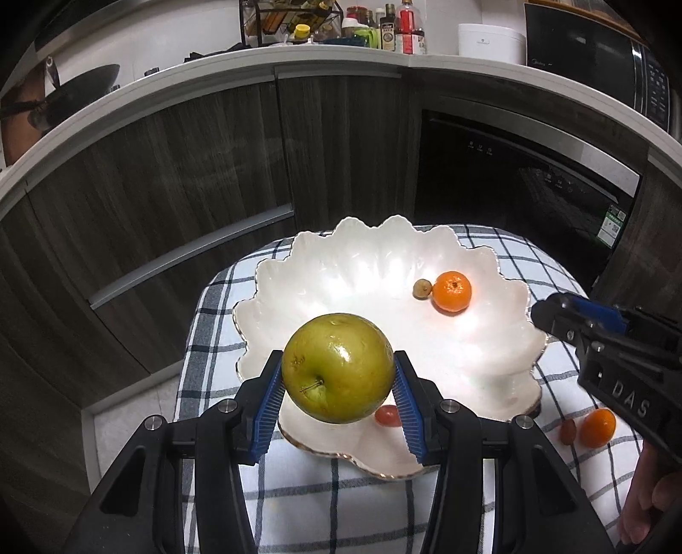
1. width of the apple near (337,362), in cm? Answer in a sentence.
The real-world width of the apple near (337,362) is close to 4.5 cm.
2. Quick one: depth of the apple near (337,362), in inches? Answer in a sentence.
Looking through the camera, the apple near (337,362) is about 3.5 in away.
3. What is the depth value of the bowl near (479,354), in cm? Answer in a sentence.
The distance from the camera to the bowl near (479,354) is 23.8 cm.
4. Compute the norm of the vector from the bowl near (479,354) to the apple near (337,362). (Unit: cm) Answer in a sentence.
Going straight from the bowl near (479,354) to the apple near (337,362) covers 21.3 cm.
